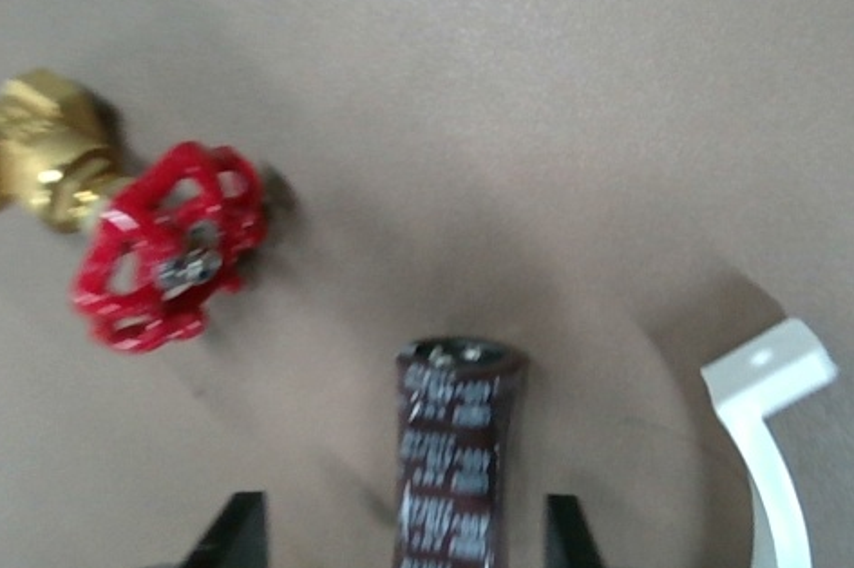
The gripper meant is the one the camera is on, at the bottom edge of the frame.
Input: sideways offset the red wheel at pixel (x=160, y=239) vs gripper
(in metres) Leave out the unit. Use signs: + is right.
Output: -0.047
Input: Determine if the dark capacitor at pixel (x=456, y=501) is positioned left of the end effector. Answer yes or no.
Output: No
